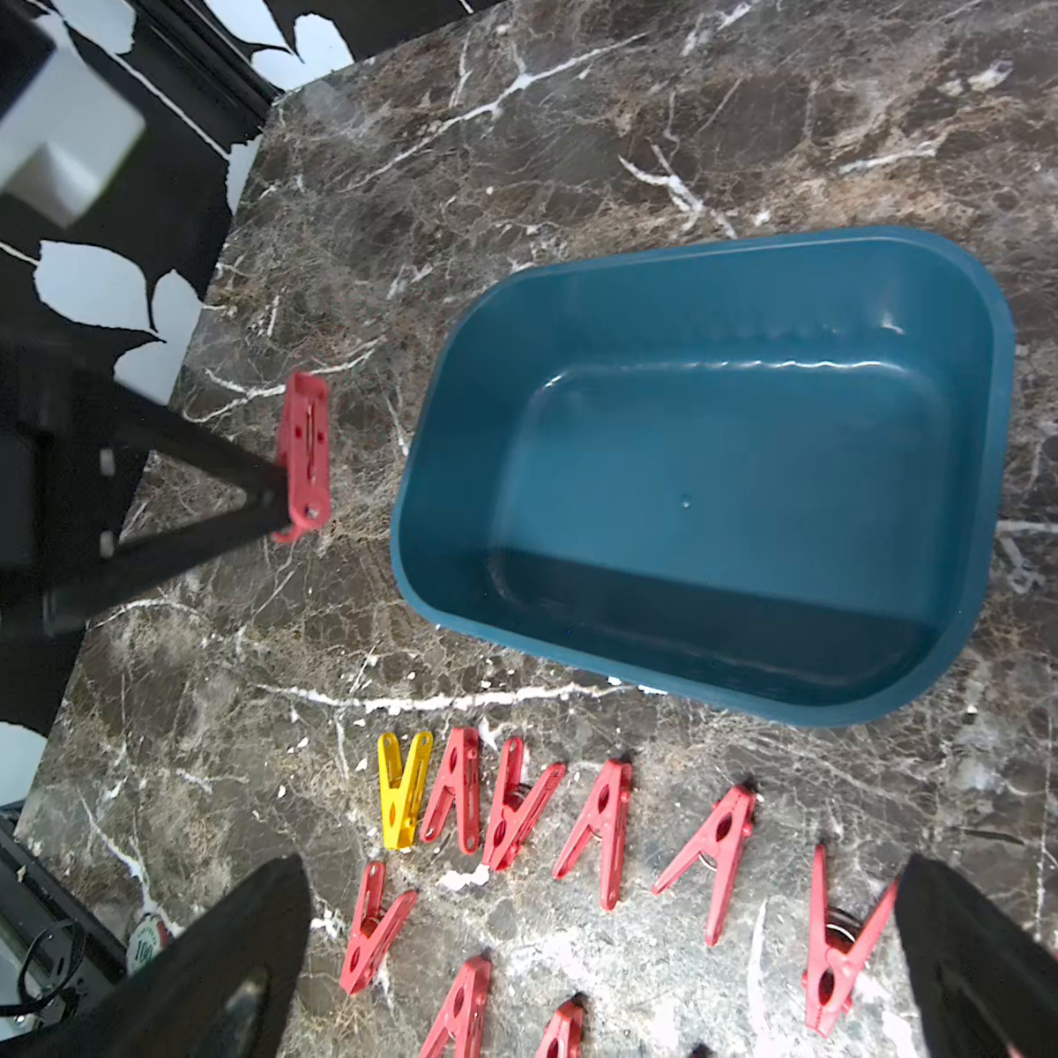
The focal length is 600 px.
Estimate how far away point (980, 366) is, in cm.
20.5
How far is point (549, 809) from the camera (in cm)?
28.5
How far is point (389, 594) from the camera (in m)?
0.371
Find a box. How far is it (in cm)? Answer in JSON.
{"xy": [704, 477], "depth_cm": 28.7}
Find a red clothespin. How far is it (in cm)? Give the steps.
Pixel: (303, 453)
Edges: (301, 537), (309, 373)
Apparent size = √((309 − 301)² + (537 − 373)²) = 164 px
True size ≈ 5.6 cm
Distance from the camera = focal length × true size ÷ apparent size = 600 × 5.6 ÷ 164 = 20.5 cm
